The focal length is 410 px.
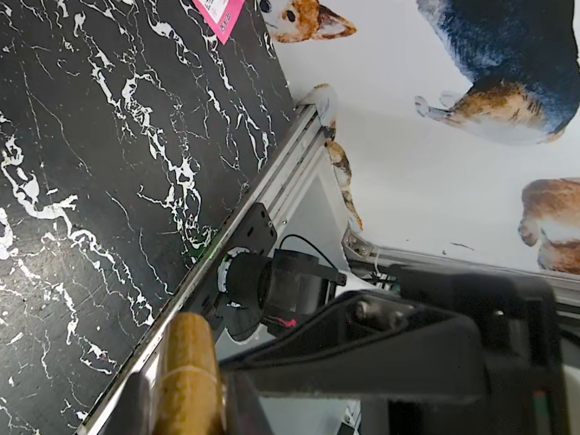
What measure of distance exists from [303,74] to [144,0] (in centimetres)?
32.0

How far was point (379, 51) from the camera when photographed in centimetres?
58.2

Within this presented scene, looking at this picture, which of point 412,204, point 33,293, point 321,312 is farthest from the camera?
point 412,204

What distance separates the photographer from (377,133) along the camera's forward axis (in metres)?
0.677

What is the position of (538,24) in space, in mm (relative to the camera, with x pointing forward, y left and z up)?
(493, -259, 198)

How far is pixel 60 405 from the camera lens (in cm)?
36.1

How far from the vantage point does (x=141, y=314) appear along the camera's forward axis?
0.431 metres

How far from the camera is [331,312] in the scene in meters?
0.176

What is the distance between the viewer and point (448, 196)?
701 millimetres

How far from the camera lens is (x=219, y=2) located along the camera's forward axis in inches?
18.63

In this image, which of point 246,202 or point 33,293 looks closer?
point 33,293

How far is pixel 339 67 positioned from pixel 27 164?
18.16 inches

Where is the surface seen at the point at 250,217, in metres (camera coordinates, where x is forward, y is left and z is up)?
(0.558, 0.057, 0.002)

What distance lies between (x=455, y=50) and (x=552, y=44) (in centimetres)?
9.0

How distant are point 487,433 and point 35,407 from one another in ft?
1.169

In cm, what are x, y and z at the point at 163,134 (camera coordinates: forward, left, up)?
(42.7, 13.9, 8.6)

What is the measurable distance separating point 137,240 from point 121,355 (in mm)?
111

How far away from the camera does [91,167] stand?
1.172 ft

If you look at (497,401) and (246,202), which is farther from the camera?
(246,202)

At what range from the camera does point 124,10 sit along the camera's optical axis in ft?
1.201

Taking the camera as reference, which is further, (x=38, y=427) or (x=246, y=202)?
(x=246, y=202)

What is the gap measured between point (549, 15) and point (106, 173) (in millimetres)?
486

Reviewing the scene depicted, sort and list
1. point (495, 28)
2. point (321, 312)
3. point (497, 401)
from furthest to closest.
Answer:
point (495, 28)
point (321, 312)
point (497, 401)
